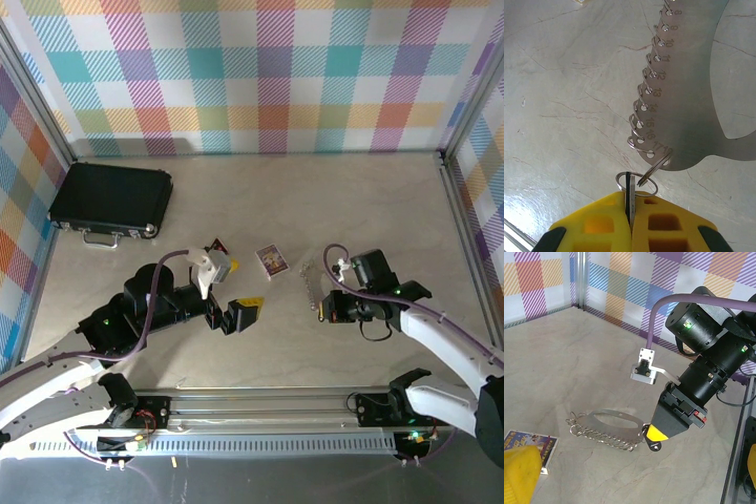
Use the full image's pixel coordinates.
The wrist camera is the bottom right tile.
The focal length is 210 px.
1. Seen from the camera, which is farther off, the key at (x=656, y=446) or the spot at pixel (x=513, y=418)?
The spot at pixel (x=513, y=418)
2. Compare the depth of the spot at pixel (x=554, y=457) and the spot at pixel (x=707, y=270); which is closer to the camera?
The spot at pixel (x=554, y=457)
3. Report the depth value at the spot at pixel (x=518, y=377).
499 mm
